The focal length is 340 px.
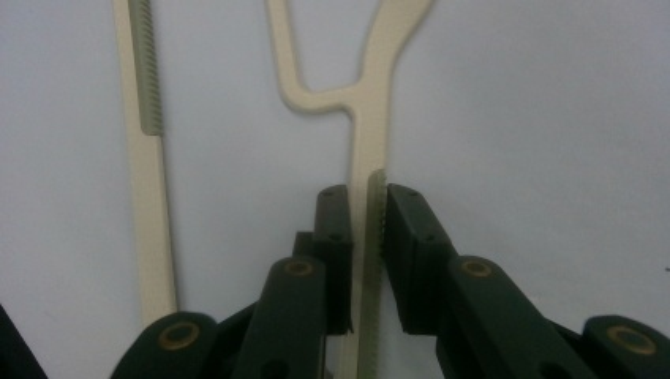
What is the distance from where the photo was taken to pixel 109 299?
0.118 metres

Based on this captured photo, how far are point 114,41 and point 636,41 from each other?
17.3 centimetres

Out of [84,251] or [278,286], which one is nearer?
[278,286]

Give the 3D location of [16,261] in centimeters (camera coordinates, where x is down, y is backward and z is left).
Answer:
(2.6, -12.1, 11.3)

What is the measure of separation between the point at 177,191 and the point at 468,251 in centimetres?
9.7

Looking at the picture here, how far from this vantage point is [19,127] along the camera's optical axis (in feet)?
0.409

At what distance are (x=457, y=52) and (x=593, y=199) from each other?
0.064 metres

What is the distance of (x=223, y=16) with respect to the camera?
4.77 inches

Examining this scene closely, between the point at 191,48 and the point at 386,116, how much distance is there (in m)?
0.076

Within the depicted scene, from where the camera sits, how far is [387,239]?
0.293ft

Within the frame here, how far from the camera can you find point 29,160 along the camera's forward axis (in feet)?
0.405

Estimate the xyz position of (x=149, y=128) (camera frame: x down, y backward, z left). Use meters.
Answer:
(-0.020, -0.110, 0.060)

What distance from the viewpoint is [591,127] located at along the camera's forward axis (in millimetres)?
109

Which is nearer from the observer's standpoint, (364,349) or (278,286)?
(278,286)

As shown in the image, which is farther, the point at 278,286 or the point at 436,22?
the point at 436,22

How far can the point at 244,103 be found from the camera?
0.389 feet

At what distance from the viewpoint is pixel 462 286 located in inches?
2.44

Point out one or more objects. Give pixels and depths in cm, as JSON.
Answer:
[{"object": "ribbed strip", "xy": [376, 237], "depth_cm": 9.3}]
